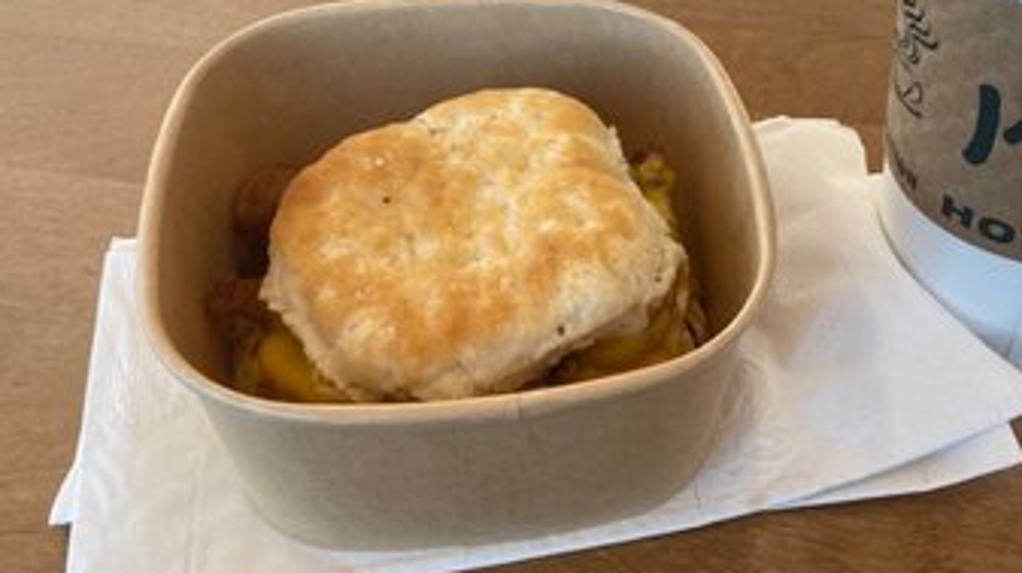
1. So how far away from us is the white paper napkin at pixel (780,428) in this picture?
That's 0.397 meters.
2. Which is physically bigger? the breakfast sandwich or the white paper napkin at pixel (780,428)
Probably the white paper napkin.
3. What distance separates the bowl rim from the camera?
Approximately 0.329 meters.
